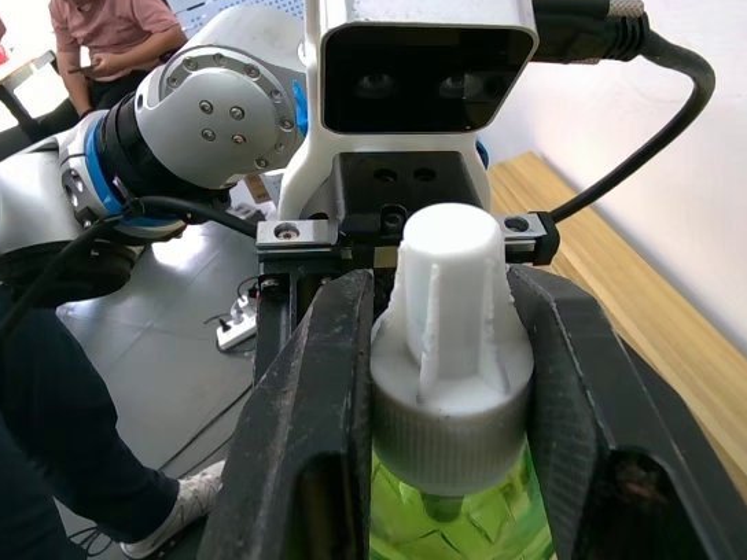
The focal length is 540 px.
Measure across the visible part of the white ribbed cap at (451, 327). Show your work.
Physical size: about 4.6 cm
Opposite edges: (451, 203), (451, 497)
Size in pixels = 497 - 203 = 294 px
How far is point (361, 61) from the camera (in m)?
0.108
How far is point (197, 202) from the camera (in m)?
0.240
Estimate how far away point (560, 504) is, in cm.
6.9
